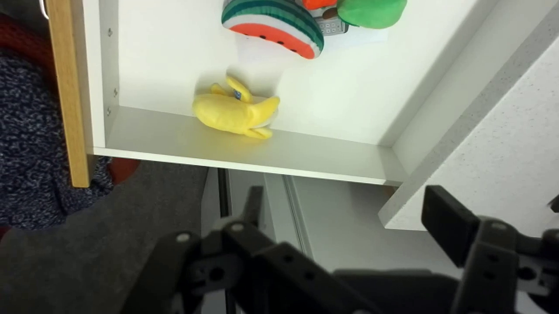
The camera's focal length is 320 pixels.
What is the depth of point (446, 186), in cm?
43.5
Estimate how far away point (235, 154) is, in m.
0.45
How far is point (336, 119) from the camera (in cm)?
52.7
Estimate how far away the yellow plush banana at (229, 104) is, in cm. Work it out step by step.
Real size ~ 11.4 cm
Edges: (196, 96), (275, 115)
Size in the image = sqrt((275 - 196)**2 + (115 - 96)**2) = 81 px
Depth = focal length * real size / size in the image = 320 * 11.4 / 81 = 45.0 cm
